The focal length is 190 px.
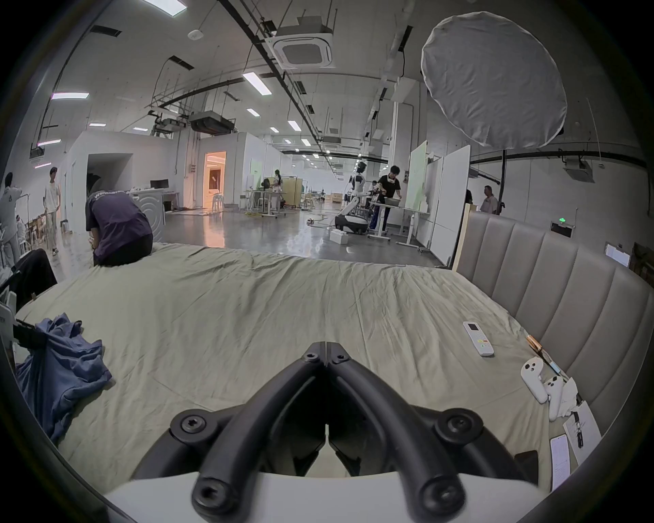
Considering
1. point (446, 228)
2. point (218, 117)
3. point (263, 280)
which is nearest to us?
point (263, 280)

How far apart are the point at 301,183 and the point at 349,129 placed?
296.0 centimetres

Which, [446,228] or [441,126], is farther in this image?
[441,126]

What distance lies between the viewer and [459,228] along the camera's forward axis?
2120 mm

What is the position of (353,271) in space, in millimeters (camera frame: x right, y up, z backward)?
(109, -41, -816)

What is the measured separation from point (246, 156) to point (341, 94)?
156.06 inches

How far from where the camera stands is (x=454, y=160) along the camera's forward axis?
224.3 centimetres

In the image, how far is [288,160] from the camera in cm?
645.8

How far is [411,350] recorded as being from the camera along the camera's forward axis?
0.391 metres

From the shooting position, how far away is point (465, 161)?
1903mm

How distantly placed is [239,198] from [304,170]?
8.295 feet

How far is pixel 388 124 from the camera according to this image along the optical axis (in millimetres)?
5442

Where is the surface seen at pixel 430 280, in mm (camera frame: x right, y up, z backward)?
(458, -84, -782)

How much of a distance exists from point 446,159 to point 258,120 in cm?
676.5

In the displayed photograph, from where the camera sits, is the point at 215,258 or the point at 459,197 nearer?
the point at 215,258

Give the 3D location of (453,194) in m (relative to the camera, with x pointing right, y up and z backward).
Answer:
(1.823, 0.970, -2.298)

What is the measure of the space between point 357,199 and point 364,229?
660 mm

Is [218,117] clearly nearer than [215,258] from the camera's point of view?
No

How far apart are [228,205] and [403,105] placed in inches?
265.06

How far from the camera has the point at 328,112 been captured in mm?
5918

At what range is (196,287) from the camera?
541mm

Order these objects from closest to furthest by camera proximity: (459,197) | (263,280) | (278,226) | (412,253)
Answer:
(263,280) < (459,197) < (412,253) < (278,226)

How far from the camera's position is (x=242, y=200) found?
6.114 metres
